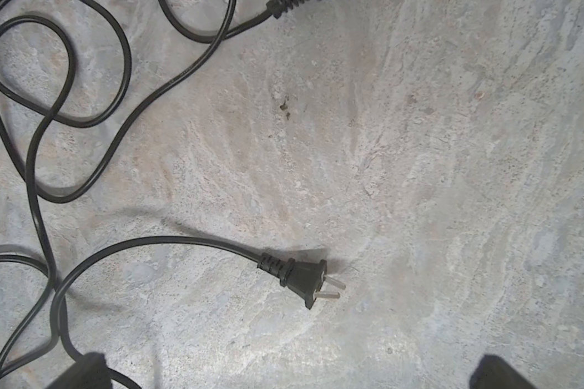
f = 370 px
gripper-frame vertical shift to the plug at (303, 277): 9 cm down.
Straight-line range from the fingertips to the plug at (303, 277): 15 cm.
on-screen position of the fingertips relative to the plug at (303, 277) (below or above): Below.
